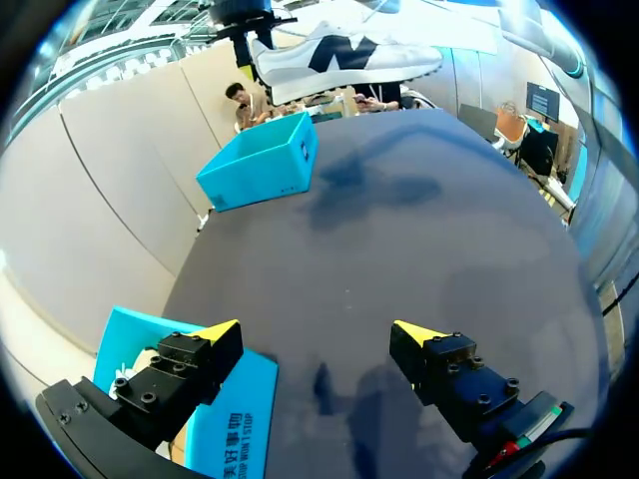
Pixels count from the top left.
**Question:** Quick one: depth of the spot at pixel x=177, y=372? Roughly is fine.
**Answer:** About 5 cm.

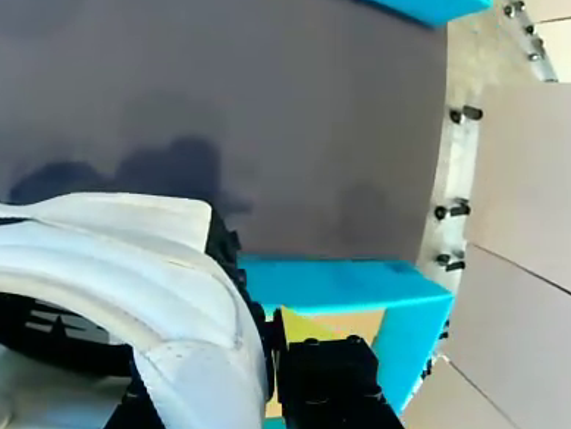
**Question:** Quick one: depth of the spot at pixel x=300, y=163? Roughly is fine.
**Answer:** About 41 cm.

